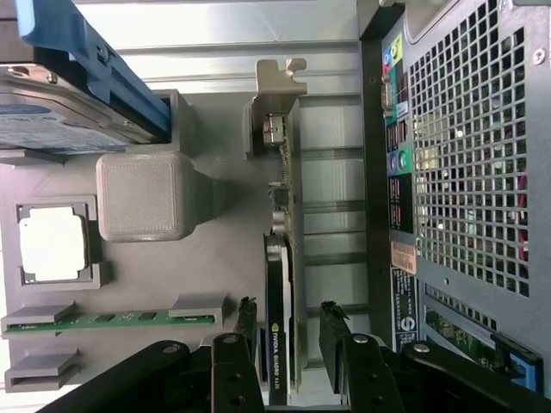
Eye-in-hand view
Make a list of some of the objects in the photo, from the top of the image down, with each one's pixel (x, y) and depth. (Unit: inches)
- hard drive: [64, 89]; 4.3 in
- green RAM stick: [141, 318]; 9.1 in

